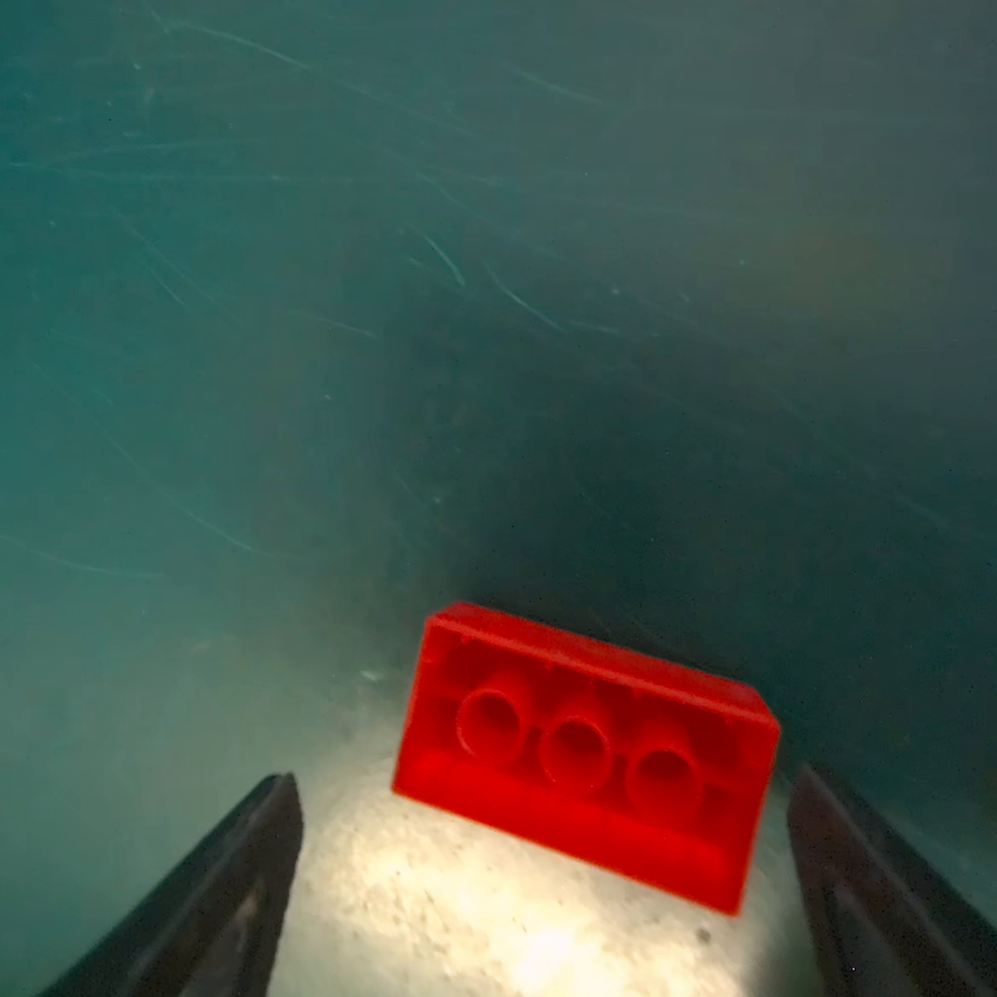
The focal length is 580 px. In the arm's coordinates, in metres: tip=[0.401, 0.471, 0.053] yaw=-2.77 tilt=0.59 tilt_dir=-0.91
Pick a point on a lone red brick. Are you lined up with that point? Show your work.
Lone red brick: pixel (587, 756)
Where the gripper would land: (526, 778)
Gap right in the picture ≈ 0.010 m
Gap up in the picture ≈ 0.005 m
Picture right, in the arm's axes = (cos(yaw), sin(yaw)) = (cos(-2.77), sin(-2.77)) = (-0.932, -0.363)
Picture up, in the arm's axes = (-sin(yaw), cos(yaw)) = (0.363, -0.932)
Move = gap right · picture right + gap up · picture up = 0.010 · (-0.932, -0.363) + 0.005 · (0.363, -0.932) = (-0.008, -0.008) m
New position = tip + move = (0.401, 0.471) + (-0.008, -0.008) = (0.393, 0.463) m
Length of the move = √((-0.008)² + (-0.008)²) = 0.011 m
Lined up (within 0.02 m)? 0.011 < 0.02, so yes
